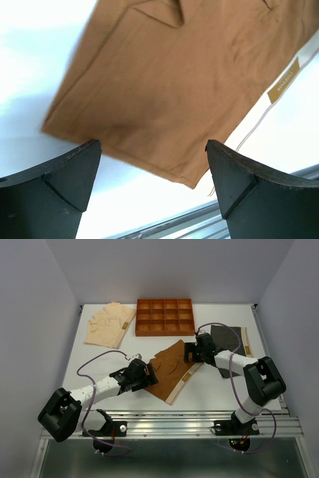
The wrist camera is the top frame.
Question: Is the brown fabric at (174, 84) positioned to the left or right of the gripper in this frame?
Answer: Hmm, right.

